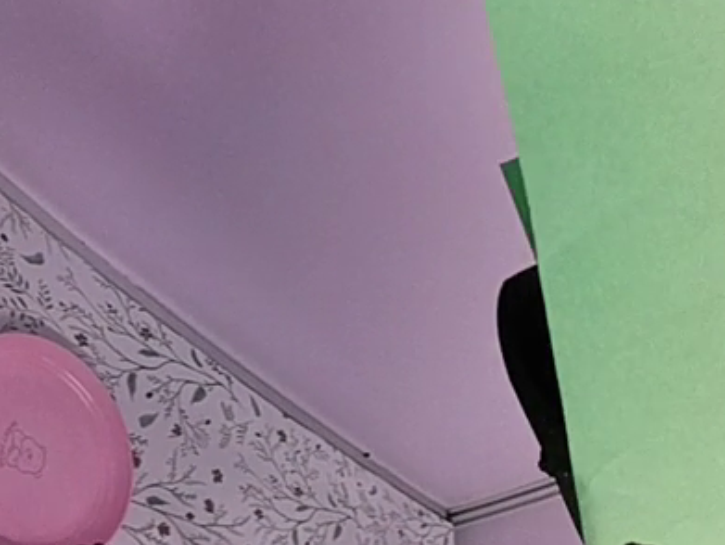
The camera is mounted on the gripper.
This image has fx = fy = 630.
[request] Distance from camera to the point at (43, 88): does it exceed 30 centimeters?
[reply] yes
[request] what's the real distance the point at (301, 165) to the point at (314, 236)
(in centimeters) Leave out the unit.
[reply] 9.0
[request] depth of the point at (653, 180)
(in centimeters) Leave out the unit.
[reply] 12.3
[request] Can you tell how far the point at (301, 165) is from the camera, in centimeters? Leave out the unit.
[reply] 58.4
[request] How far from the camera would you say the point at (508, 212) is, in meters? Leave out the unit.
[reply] 0.635
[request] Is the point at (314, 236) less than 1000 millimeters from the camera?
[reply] yes
